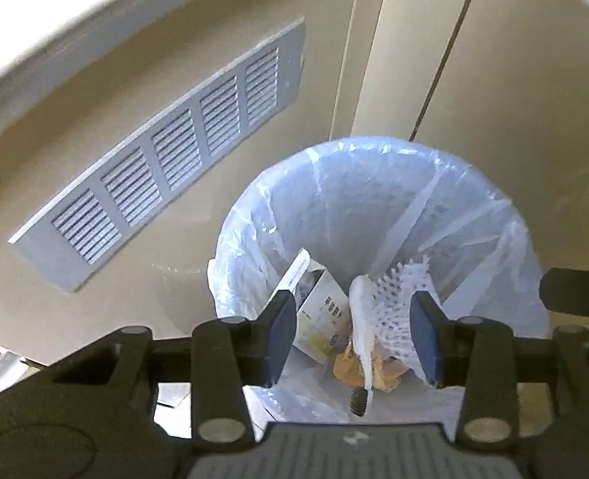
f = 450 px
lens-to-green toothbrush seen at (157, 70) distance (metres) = Not in view.
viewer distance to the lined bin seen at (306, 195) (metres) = 0.366
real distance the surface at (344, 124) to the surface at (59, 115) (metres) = 0.346
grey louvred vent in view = True.
